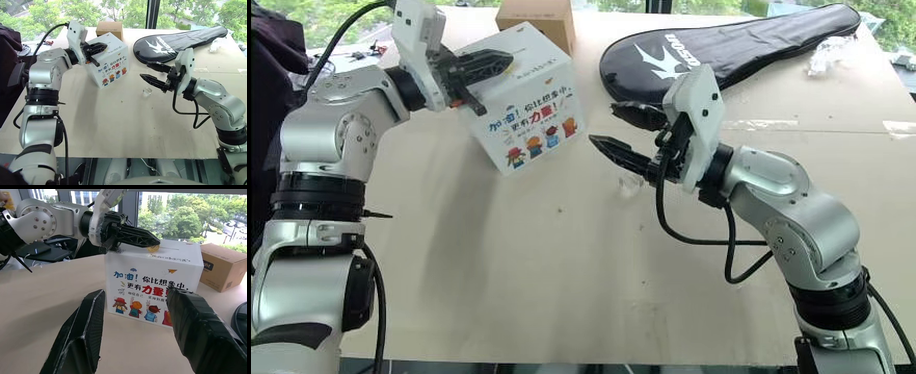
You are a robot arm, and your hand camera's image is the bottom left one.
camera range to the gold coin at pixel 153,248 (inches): 10
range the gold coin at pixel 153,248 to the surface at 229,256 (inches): 10
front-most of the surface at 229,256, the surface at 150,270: surface at 150,270
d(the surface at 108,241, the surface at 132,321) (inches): 7
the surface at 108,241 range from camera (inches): 9
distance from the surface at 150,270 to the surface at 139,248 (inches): 2
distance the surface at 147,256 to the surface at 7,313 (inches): 13
